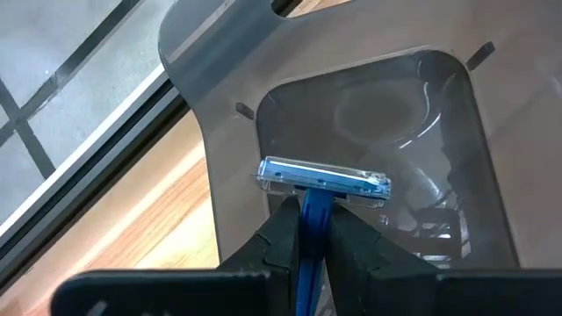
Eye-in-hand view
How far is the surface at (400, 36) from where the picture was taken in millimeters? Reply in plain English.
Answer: I'd say 160 mm.
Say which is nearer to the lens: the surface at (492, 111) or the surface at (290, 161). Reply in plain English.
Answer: The surface at (290, 161), I think.
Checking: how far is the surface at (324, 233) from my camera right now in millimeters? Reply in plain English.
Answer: It's roughly 90 mm from the lens.
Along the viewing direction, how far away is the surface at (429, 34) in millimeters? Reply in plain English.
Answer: About 158 mm from the camera.
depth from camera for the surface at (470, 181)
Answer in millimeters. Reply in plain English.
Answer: Somewhere near 145 mm.
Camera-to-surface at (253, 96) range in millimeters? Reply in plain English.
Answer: Maybe 164 mm.
